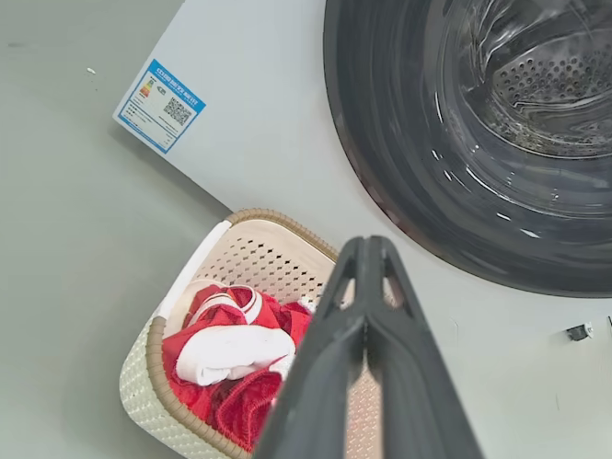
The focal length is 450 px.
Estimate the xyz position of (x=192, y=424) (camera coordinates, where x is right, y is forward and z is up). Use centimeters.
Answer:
(-9.0, 37.1, -15.8)

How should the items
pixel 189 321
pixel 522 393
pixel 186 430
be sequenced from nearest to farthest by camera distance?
pixel 186 430 < pixel 189 321 < pixel 522 393

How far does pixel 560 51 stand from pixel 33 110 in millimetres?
572

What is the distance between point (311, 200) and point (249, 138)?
10.2 cm

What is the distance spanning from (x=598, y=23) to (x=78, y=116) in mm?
578

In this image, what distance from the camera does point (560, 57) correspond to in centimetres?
39.5

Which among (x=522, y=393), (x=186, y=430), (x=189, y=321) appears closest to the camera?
(x=186, y=430)

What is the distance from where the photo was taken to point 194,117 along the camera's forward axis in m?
0.526

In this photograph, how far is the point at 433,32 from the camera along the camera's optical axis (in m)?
0.382

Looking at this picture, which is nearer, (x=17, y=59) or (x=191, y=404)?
(x=191, y=404)

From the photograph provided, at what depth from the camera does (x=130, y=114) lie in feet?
1.830

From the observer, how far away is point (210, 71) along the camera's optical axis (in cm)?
47.8

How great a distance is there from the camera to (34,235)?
488 mm

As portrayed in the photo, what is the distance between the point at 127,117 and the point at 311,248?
0.893ft

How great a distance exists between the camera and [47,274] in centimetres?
47.9

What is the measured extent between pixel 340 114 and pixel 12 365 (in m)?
0.376

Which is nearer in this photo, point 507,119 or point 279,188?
point 507,119

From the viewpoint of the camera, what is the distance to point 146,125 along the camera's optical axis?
1.837ft

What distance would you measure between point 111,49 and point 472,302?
61.1 centimetres

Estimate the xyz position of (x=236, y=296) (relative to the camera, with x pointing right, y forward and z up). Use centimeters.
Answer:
(-7.7, 53.1, -7.8)

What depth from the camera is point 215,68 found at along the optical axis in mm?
474

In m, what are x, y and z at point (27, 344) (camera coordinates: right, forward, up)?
(-0.257, 0.440, -0.107)

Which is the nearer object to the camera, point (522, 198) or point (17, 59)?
point (522, 198)
